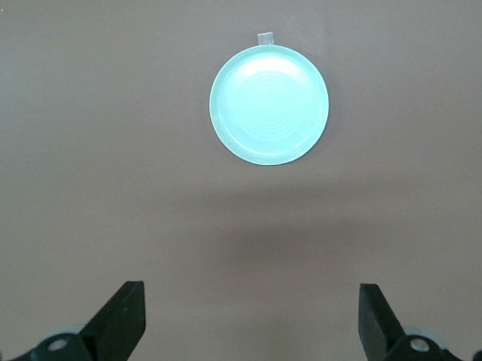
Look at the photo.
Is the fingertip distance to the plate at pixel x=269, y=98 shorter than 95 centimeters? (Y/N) Y
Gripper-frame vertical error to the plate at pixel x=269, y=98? 11.2 centimeters up
